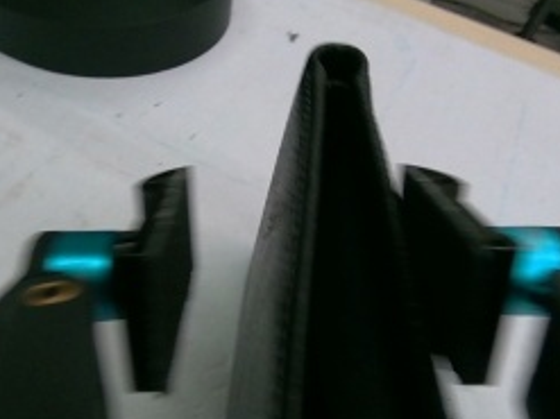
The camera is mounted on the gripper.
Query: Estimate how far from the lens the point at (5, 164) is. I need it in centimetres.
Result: Around 20.7 centimetres.
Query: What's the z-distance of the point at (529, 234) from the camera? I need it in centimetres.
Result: Around 9.1 centimetres.
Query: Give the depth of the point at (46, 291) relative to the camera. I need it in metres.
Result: Around 0.071 metres.
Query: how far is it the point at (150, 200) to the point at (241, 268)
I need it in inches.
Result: Around 3.9 inches.
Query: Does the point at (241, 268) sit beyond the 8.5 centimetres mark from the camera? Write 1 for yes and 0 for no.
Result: 1
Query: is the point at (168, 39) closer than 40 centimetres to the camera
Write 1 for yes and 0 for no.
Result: 1
